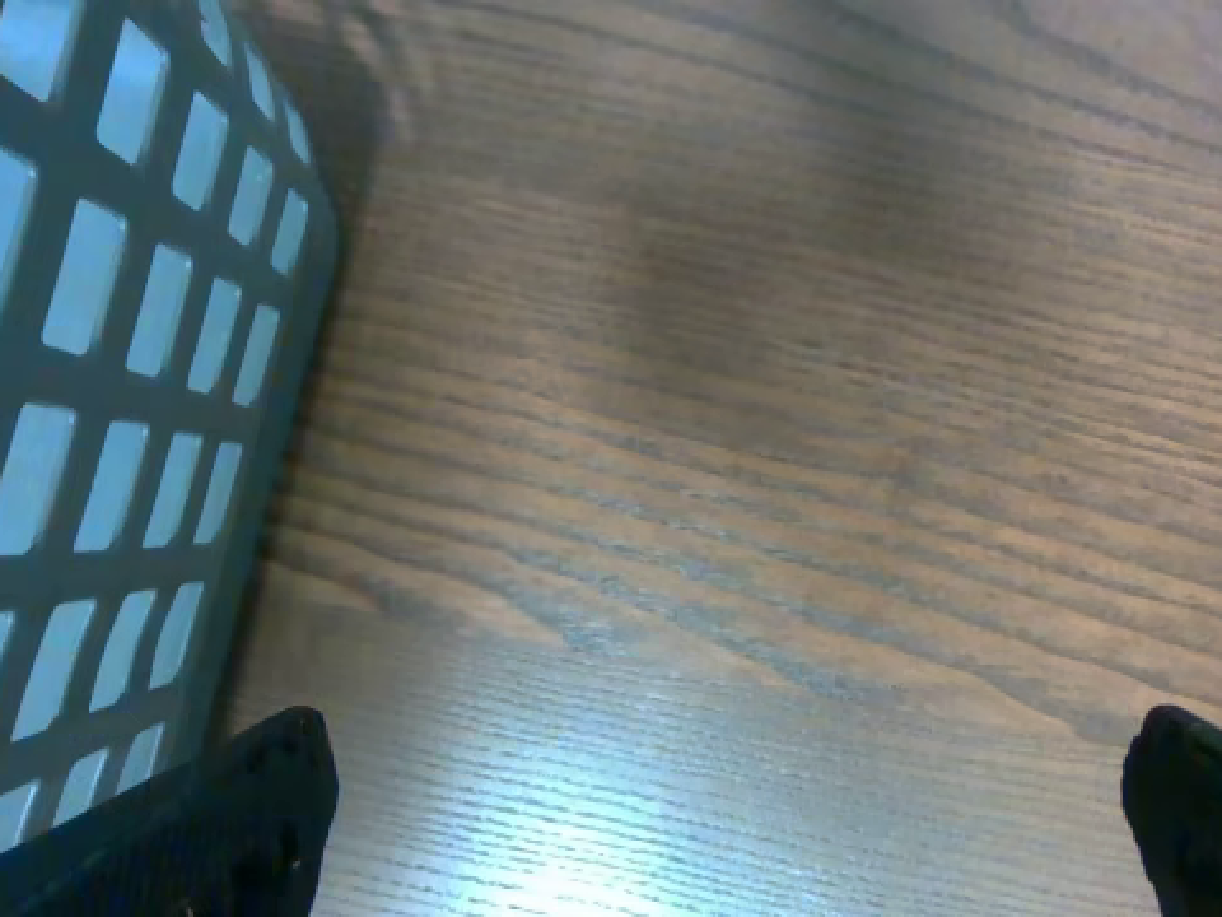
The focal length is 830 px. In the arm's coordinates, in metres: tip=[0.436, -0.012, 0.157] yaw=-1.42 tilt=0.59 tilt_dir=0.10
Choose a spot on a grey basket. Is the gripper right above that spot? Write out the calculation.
Grey basket: at (123, 220)
Going straight down, the gripper lands at: (705, 638)
Offset right in the picture ~ -0.108 m
Offset up in the picture ~ 0.083 m
Picture right, in the arm's axes = (cos(yaw), sin(yaw)) = (cos(-1.42), sin(-1.42)) = (0.150, -0.989)
Picture up, in the arm's axes = (-sin(yaw), cos(yaw)) = (0.989, 0.150)
Move = offset right * picture right + offset up * picture up = -0.108 * (0.150, -0.989) + 0.083 * (0.989, 0.150) = (0.066, 0.119) m
Goal = tip + move = (0.436, -0.012) + (0.066, 0.119) = (0.502, 0.107) m
Distance to move = sqrt(0.066**2 + 0.119**2) = 0.136 m
Lined up (within 0.02 m)? 0.136 >= 0.02, so no
